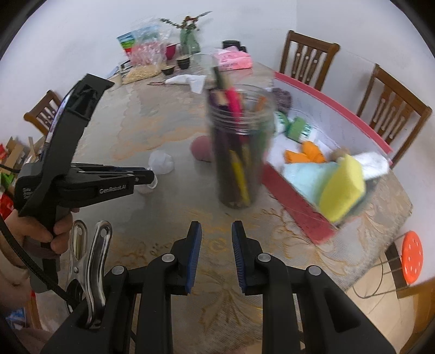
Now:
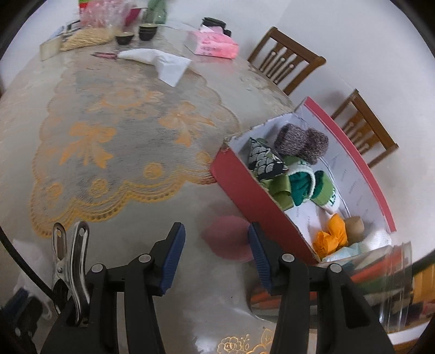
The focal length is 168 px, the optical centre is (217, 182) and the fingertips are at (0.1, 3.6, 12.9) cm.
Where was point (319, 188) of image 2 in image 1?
[290, 126]
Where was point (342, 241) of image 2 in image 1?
[317, 159]
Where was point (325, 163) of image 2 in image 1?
[306, 114]
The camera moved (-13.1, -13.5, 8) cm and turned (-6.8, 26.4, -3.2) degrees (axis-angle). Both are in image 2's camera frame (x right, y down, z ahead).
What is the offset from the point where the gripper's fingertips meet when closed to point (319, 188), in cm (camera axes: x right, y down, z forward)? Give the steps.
Match in image 1: (290, 126)
Lens distortion: large, but it mostly cancels out here
Corrected for the turn = (290, 126) rotated by (6.8, -26.4, 3.2) degrees = (213, 111)
Shift in x = 213 - 319 = -106 px
Pixels from centre = 213 - 217 = -4 px
Depth = (focal length * move right - pixels from centre * move ahead) / shift = (168 * (-13.1) - (-4) * 8) / (-106) = (-2200.8 - (-32)) / (-106) = -2168.8 / (-106) = 20.5 cm
Right of the camera ~ 14.3 cm
Down from the camera ~ 0.7 cm
From the fingertips = (right, down, depth) - fingertips = (14.3, 0.7, 20.5) - (0.1, 3.6, 12.9) = (14.2, -2.9, 7.6) cm
Between the fingers? no
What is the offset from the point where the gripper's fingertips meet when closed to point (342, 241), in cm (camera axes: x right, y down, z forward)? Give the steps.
Match in image 1: (317, 159)
Lens distortion: too large to triangulate
Estimated depth ~ 17.1 cm
Right of the camera ~ 17.1 cm
Down from the camera ~ 7.9 cm
From the fingertips = (right, down, depth) - fingertips = (17.1, 7.9, 17.1) - (0.1, 3.6, 12.9) = (17.0, 4.3, 4.2) cm
Between the fingers? no
